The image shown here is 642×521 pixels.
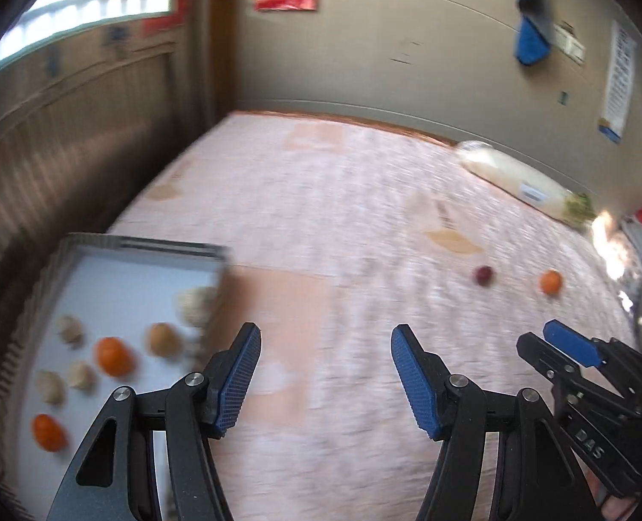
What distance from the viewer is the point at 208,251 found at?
209 millimetres

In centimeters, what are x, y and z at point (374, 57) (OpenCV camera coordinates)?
(13.9, -54.5, 53.9)

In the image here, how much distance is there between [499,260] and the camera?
0.277 meters

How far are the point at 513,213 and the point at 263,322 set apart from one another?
424 millimetres

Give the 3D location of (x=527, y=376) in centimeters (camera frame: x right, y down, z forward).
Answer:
(19.9, 11.1, 17.7)

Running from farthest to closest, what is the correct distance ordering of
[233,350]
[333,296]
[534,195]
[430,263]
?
[534,195] > [430,263] > [333,296] > [233,350]

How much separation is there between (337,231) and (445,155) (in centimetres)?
34.6

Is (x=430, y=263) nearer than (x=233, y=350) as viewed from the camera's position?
No

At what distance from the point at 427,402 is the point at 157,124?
62.8cm

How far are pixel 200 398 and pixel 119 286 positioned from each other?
21.6 cm

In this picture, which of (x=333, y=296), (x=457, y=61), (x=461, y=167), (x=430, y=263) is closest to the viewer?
(x=333, y=296)

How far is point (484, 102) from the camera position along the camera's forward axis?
0.561 meters

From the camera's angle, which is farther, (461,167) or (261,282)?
(461,167)

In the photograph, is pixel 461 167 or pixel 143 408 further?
pixel 461 167

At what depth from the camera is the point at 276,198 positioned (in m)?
0.310

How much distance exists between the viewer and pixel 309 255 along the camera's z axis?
0.254 m

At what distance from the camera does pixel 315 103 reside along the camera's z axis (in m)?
0.659

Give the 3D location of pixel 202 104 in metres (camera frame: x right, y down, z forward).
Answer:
(-0.317, -0.420, 0.563)

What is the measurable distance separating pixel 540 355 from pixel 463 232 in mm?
219

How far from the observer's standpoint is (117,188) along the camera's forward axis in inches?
14.36

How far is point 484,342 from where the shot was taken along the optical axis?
0.665ft

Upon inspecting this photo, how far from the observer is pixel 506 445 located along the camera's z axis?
0.165 feet

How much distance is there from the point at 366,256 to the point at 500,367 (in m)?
0.174
